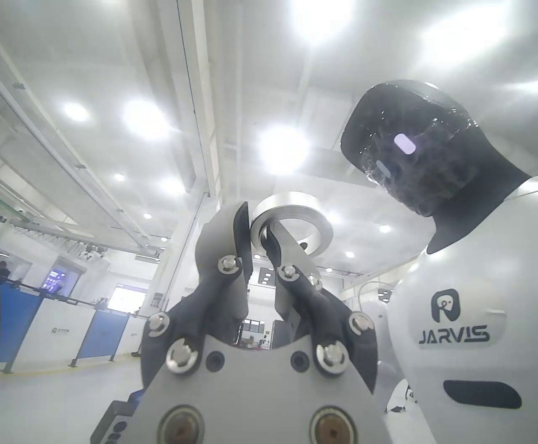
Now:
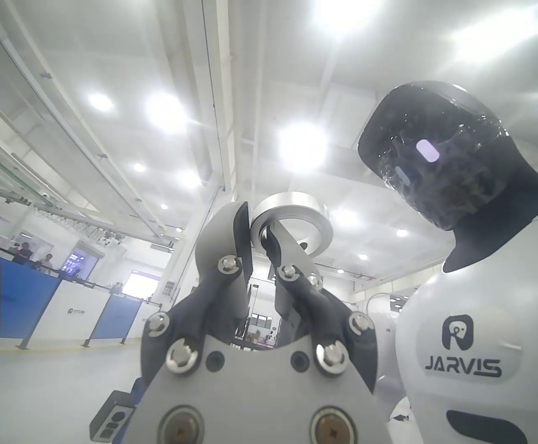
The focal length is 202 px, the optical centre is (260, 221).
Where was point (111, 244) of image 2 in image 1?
[93, 258]
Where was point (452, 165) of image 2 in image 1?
[428, 156]
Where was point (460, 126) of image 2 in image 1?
[434, 120]
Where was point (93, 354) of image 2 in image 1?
[82, 374]
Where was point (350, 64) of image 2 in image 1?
[326, 69]
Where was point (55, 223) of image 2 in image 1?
[33, 239]
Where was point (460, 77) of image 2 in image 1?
[430, 77]
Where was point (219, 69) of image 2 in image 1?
[198, 75]
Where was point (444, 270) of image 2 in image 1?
[428, 252]
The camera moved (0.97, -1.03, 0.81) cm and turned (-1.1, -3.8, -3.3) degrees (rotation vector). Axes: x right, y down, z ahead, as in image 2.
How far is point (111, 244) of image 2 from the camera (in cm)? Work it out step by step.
In image 1: (93, 258)
Lens distortion: too large to triangulate
Depth ≈ 620.9 cm
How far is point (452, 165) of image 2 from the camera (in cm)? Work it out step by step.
In image 1: (428, 156)
Lens distortion: too large to triangulate
Depth ≈ 23.3 cm
